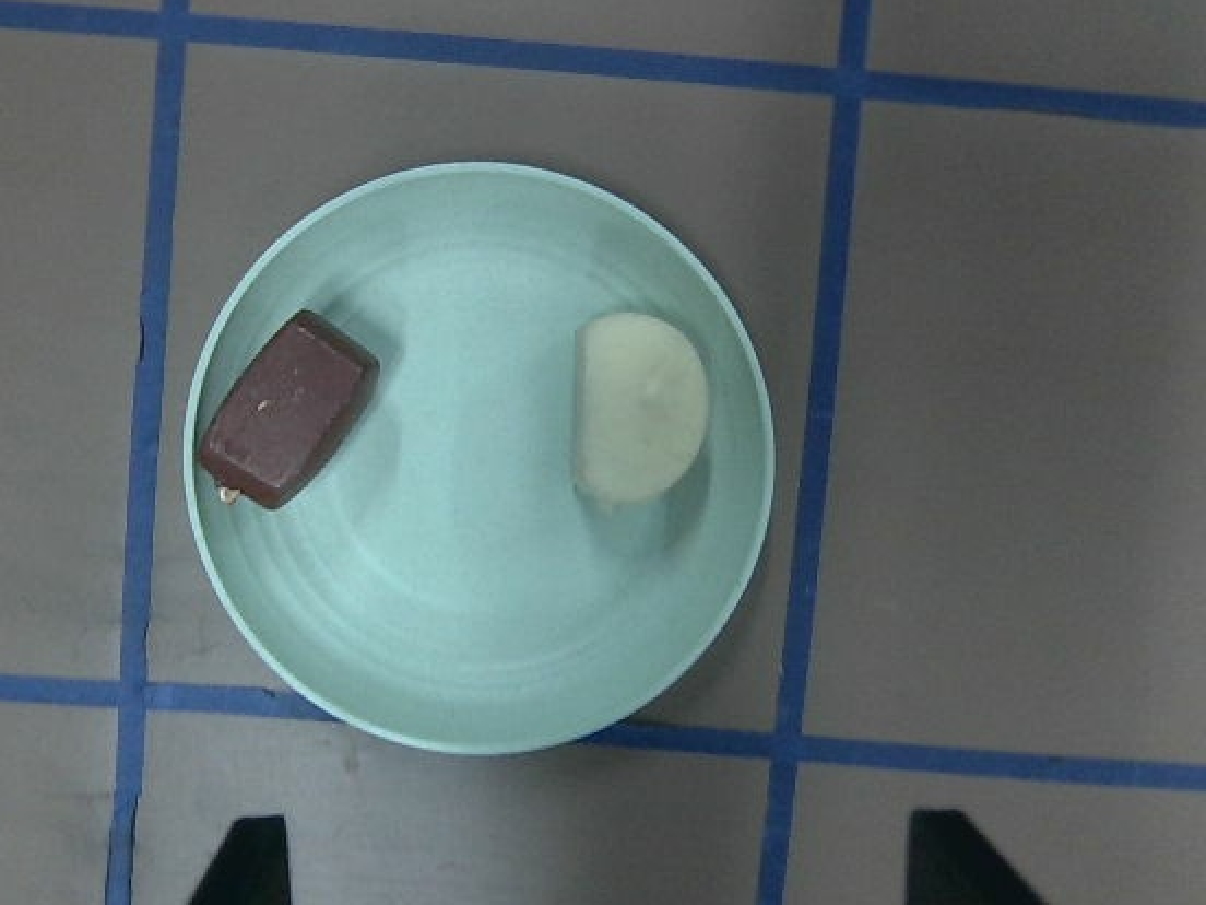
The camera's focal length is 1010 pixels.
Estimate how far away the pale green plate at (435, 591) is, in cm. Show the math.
Physical span: about 20.0 cm
Edges: (478, 165), (478, 753)
Span in the image = 753 - 165 = 588 px
Depth = focal length * physical span / span in the image = 1010 * 20.0 / 588 = 34.4 cm
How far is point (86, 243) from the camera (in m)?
0.363
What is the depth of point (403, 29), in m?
0.358
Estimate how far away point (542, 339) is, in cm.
36.1
